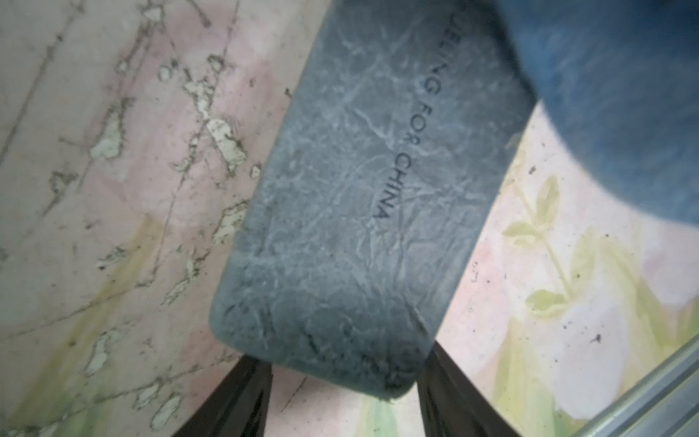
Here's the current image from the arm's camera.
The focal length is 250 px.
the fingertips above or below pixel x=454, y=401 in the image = Above.
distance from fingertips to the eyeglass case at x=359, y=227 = 6 cm.
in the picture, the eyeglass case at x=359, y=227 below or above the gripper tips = Above.
